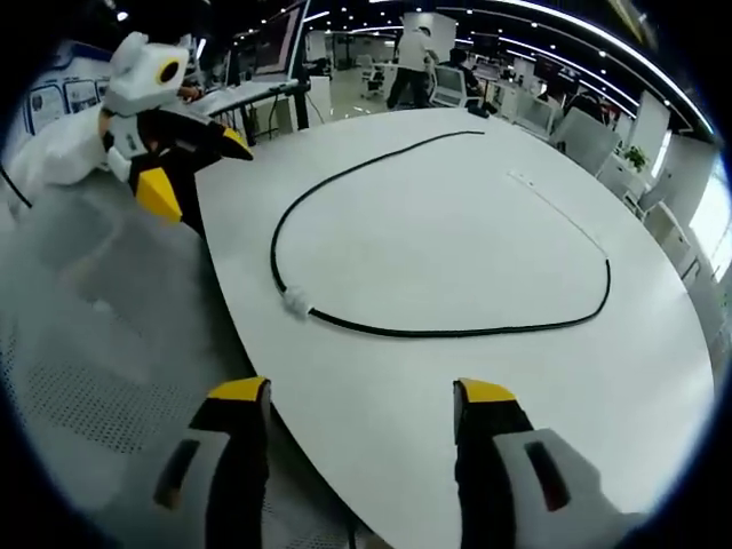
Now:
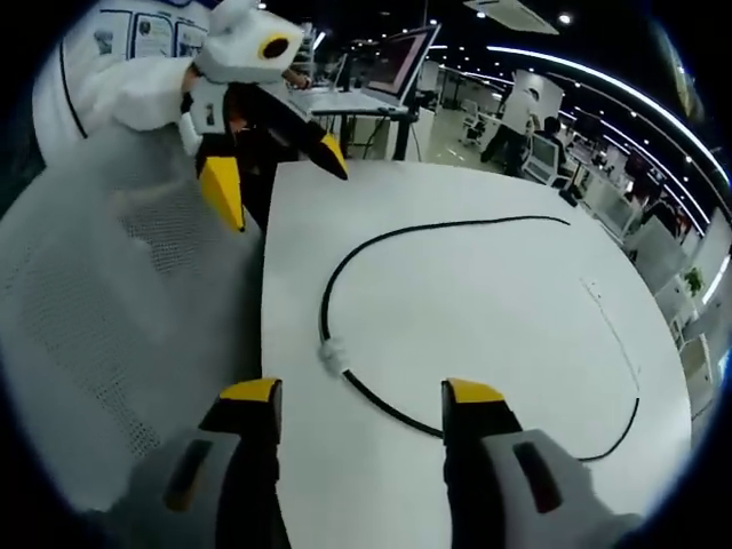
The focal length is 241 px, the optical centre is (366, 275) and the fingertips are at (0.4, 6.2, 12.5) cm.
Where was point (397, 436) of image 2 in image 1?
[382, 349]
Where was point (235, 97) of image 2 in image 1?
[143, 125]
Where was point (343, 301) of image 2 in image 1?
[290, 255]
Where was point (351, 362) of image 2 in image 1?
[313, 300]
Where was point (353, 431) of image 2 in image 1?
[337, 357]
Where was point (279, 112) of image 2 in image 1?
[182, 124]
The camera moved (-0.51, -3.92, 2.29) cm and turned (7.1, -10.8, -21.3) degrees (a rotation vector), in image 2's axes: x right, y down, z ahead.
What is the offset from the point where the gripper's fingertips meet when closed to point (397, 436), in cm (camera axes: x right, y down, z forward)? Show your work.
In image 1: (382, 349)
Lens distortion: too large to triangulate
Estimated depth: about 16.9 cm
Right of the camera: about 2.6 cm
Down from the camera: about 13.5 cm
Offset = (right, down, depth) - fingertips = (2.6, 13.5, 16.9) - (0.4, 6.2, 12.5) = (2.2, 7.3, 4.4) cm
Is that point where the fingertips would close? no
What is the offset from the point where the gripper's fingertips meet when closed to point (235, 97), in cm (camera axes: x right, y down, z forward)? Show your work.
In image 1: (143, 125)
Lens distortion: too large to triangulate
Estimated depth: about 14.3 cm
Right of the camera: about -11.4 cm
Down from the camera: about -15.5 cm
Offset = (right, down, depth) - fingertips = (-11.4, -15.5, 14.3) - (0.4, 6.2, 12.5) = (-11.8, -21.7, 1.8) cm
Is that point where the fingertips would close? no
